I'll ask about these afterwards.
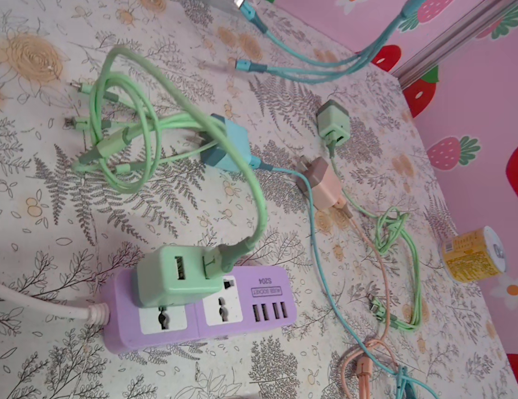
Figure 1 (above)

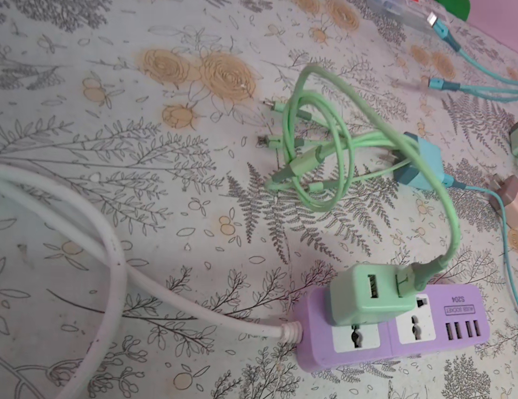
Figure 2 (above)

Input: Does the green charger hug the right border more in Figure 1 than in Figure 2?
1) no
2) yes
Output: 1
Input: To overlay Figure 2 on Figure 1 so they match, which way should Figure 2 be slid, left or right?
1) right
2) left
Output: 2
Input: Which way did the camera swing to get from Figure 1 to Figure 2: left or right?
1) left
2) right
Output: 1
